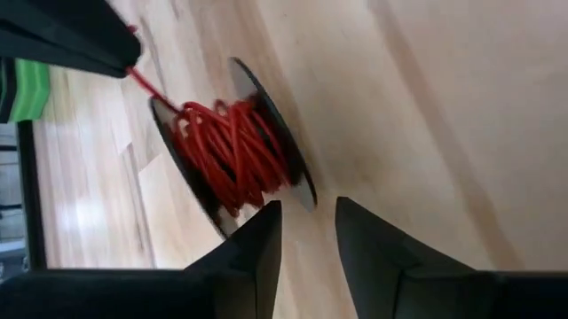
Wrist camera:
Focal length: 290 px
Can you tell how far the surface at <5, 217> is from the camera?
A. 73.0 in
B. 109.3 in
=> B.
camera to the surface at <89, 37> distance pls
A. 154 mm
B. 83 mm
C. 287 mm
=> B.
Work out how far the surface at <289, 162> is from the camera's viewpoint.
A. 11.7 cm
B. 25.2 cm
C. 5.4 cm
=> A.
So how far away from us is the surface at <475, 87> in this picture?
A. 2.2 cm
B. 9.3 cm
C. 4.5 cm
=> B.
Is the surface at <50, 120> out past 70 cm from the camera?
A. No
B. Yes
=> A.
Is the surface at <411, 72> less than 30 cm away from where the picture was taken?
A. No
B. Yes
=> B.
